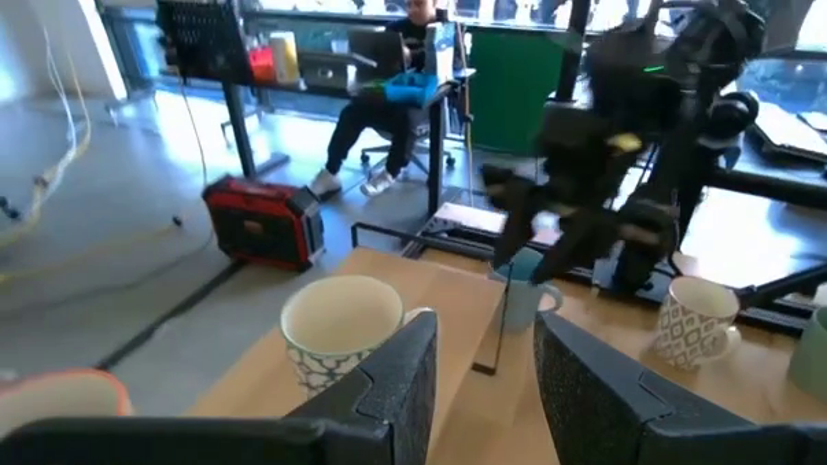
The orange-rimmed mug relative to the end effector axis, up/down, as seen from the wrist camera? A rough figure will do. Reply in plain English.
Approximately 4 inches down.
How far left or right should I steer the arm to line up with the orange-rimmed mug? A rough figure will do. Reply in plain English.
9 inches left or so.
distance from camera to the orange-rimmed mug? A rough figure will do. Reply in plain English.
10 inches, roughly.
